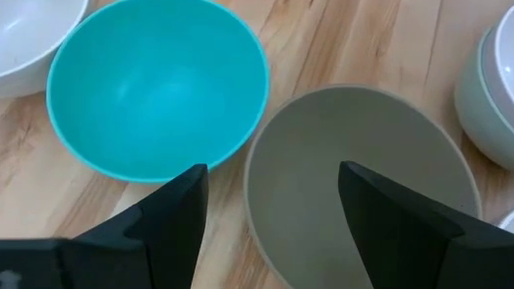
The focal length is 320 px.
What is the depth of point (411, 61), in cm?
33.1
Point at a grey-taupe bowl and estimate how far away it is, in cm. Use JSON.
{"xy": [343, 123], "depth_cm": 24.8}
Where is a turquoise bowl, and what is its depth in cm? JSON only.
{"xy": [157, 78], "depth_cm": 28.2}
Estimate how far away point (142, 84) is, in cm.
27.7
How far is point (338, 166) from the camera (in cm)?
26.8
